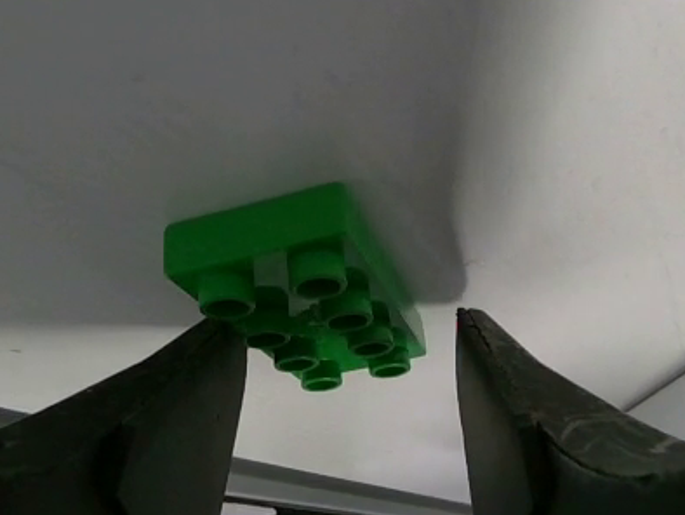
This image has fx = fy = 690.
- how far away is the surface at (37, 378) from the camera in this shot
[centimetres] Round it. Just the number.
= 17
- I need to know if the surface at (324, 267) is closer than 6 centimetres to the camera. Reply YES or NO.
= NO.
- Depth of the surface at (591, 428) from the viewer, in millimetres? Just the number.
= 80
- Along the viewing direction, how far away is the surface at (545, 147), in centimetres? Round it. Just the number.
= 11
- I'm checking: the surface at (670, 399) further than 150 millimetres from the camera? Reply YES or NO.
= YES.
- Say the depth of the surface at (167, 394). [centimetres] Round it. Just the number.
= 10
